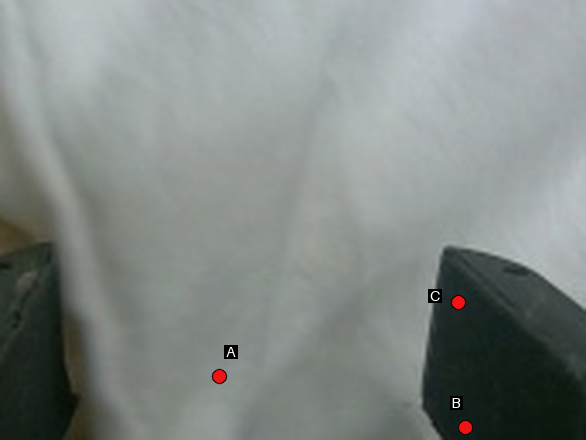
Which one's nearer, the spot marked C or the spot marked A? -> The spot marked C.
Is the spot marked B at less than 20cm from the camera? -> Yep.
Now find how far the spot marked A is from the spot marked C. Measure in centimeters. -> 6.0cm.
